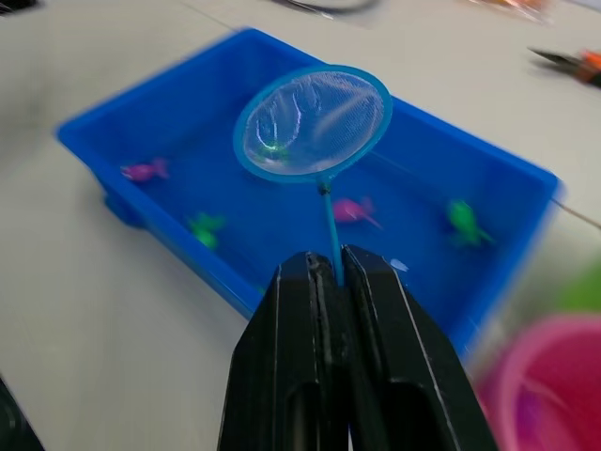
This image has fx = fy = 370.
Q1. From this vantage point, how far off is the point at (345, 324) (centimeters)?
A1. 6.7 centimetres

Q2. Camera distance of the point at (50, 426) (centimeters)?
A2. 21.8 centimetres

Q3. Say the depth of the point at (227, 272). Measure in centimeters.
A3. 20.8 centimetres

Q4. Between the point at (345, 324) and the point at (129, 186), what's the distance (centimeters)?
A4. 22.1 centimetres

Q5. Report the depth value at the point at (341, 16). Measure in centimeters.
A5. 52.1 centimetres

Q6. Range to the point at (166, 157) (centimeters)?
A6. 32.5 centimetres

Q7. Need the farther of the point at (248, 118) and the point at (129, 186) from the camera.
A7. The point at (129, 186)

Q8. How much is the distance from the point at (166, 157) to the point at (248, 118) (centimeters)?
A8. 17.4 centimetres

